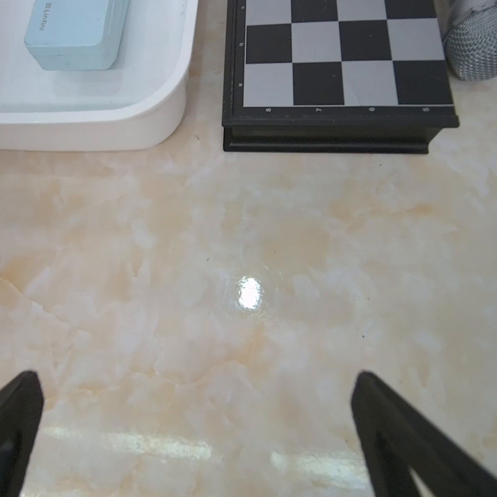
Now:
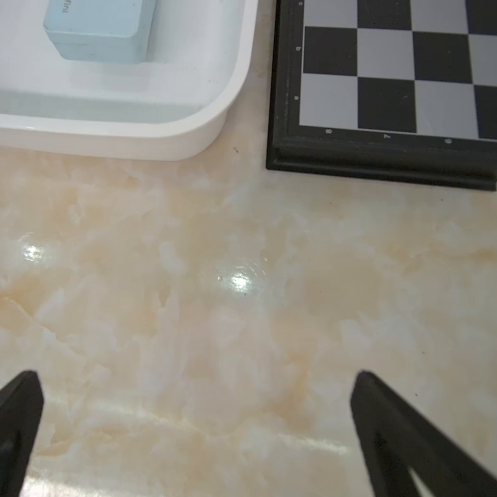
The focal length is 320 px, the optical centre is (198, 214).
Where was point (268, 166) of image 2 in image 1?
[226, 149]
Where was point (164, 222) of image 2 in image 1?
[136, 203]
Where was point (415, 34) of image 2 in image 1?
[341, 23]
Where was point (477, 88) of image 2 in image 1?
[395, 63]
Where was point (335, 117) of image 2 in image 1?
[274, 97]
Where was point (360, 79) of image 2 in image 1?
[294, 65]
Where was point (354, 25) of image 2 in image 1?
[288, 21]
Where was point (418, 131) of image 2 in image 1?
[346, 103]
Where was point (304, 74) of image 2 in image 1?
[246, 64]
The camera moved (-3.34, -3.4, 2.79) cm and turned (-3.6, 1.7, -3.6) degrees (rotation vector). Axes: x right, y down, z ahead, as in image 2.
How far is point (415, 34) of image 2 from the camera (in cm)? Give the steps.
In image 1: (341, 23)
Lens distortion: small, but non-square pixels can throw off triangulation
Estimated depth ≈ 21.7 cm
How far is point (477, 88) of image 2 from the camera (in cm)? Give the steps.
In image 1: (395, 63)
Lens distortion: small, but non-square pixels can throw off triangulation
Estimated depth ≈ 20.4 cm
